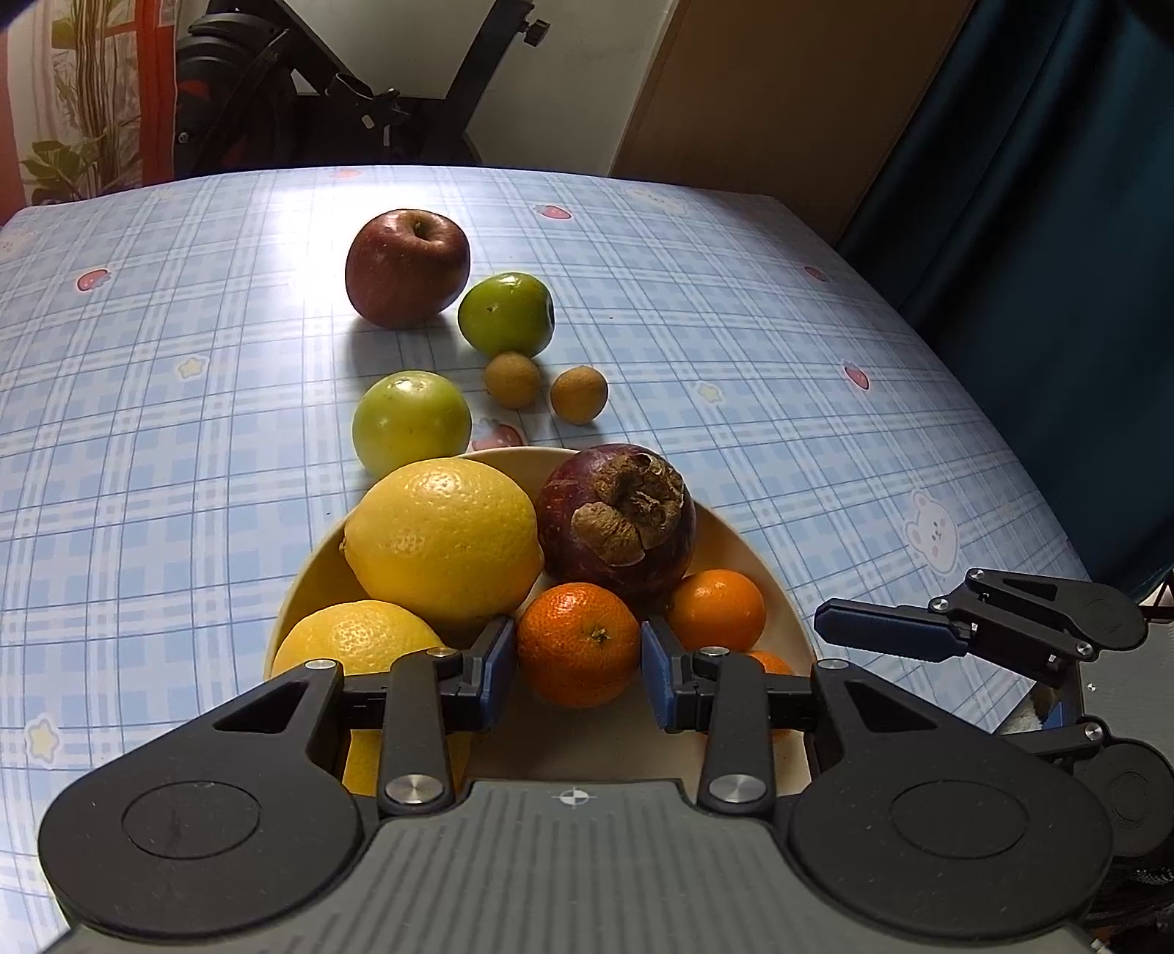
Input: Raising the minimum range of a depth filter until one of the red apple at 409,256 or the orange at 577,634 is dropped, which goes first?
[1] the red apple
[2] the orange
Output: [2] the orange
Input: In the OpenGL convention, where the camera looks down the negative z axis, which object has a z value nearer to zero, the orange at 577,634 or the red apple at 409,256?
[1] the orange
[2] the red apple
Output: [1] the orange
